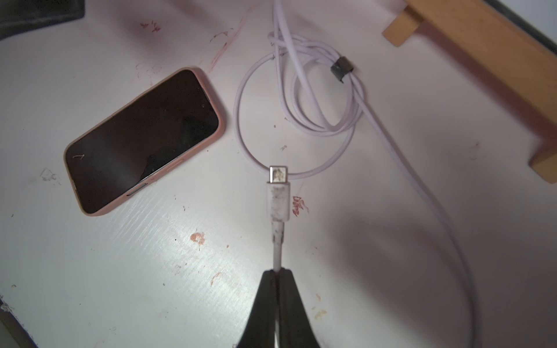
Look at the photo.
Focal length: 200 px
### Could you estimate how far the point at [246, 276] is from the camera? I need it in inches. Leave out the unit.
6.5

### Estimate how far from the lens the point at [198, 322] is. I need it in inches. Leave out the unit.
6.4

### How far from the point at [204, 99] is the point at [246, 276]? I need it in inches. Leave out the unit.
6.0

### How far off is the point at [397, 203] from the point at [332, 212]? I need it in inches. Leave out the unit.
2.1

